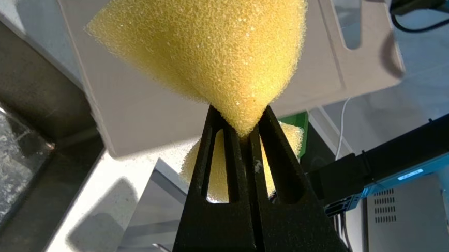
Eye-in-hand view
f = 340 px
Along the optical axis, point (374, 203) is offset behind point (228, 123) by 1255 millimeters.
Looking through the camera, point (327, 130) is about 1291 millimeters away.
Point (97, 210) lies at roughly 523 millimeters from the camera.
